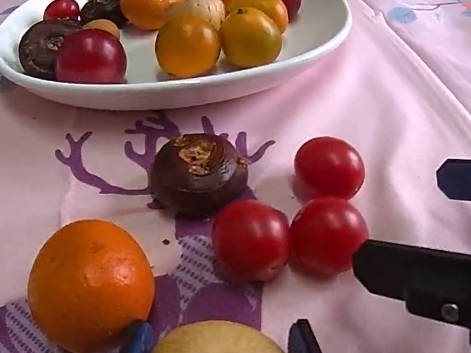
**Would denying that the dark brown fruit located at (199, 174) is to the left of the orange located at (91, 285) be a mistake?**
no

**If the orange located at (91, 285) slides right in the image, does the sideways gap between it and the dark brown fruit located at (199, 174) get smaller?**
yes

